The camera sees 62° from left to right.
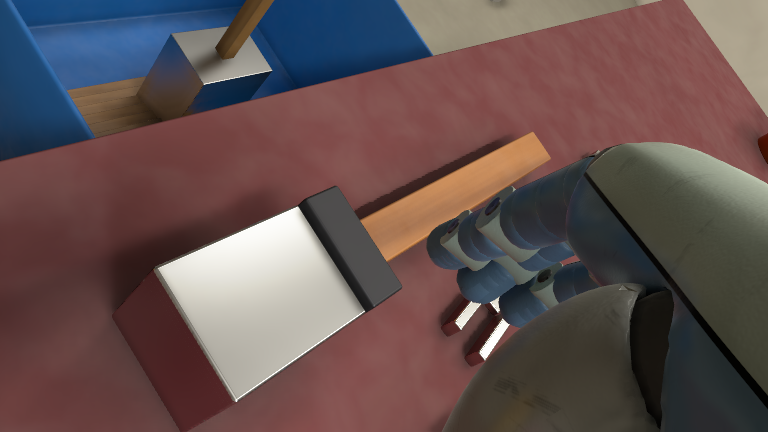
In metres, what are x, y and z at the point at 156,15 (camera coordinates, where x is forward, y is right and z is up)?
(1.561, -0.560, 0.494)

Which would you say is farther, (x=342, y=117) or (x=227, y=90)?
(x=227, y=90)

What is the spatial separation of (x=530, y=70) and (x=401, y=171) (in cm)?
33.5

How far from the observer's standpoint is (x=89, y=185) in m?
0.38

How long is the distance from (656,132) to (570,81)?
203mm

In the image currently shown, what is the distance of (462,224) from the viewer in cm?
16.4

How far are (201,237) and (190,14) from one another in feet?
4.57

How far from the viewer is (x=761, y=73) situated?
381.9 cm

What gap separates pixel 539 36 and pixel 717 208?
2.781ft

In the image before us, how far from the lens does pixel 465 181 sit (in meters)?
0.56

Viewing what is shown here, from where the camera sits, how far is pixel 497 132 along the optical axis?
2.250 feet

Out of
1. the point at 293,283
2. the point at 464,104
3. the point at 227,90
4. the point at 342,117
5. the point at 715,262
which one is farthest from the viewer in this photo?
the point at 227,90

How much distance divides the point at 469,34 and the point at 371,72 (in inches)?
80.66

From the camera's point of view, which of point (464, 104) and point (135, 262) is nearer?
point (135, 262)

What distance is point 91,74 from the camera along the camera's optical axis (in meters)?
1.37

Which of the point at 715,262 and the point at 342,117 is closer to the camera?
the point at 715,262

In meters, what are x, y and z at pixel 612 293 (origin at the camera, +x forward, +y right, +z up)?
(0.078, 0.028, -0.010)

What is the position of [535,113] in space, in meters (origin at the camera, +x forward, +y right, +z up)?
(0.759, 0.181, 0.123)

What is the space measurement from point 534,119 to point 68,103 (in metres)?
0.61

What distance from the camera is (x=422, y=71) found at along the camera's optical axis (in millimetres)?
651

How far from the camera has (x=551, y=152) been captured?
73.9 centimetres

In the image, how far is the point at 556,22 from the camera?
10.292 ft

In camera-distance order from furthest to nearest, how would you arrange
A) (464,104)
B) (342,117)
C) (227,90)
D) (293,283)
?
(227,90), (464,104), (342,117), (293,283)
